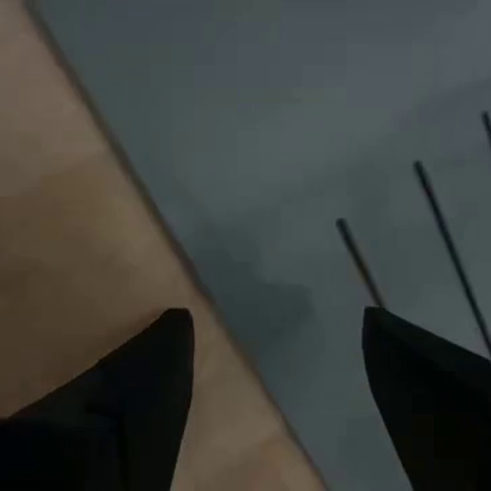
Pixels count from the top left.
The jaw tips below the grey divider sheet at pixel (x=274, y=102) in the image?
yes

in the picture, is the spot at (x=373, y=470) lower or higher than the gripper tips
lower

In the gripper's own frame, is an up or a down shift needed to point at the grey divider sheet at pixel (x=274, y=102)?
up

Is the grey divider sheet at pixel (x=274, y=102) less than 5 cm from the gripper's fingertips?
no

